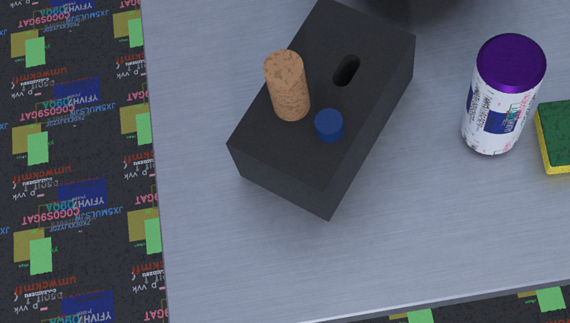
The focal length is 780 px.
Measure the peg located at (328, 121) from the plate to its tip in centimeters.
1.8cm
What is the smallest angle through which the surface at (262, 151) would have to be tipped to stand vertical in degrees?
90°
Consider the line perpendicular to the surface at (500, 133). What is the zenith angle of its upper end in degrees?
90°
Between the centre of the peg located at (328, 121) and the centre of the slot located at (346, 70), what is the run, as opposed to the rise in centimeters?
5.8cm
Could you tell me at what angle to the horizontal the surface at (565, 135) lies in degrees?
0°
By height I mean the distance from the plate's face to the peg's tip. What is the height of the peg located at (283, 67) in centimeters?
6.7cm
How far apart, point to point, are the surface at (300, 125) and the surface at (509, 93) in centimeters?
17.3cm
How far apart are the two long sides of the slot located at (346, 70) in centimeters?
1.7cm
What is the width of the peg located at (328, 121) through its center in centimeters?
2.4cm
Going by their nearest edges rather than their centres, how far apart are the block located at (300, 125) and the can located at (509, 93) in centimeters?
6.2cm
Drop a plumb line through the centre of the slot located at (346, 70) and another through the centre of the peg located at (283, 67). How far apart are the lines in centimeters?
5.6cm
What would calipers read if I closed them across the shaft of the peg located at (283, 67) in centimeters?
3.2cm
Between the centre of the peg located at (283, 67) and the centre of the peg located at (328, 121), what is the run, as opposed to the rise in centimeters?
4.1cm
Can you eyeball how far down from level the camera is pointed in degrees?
67°
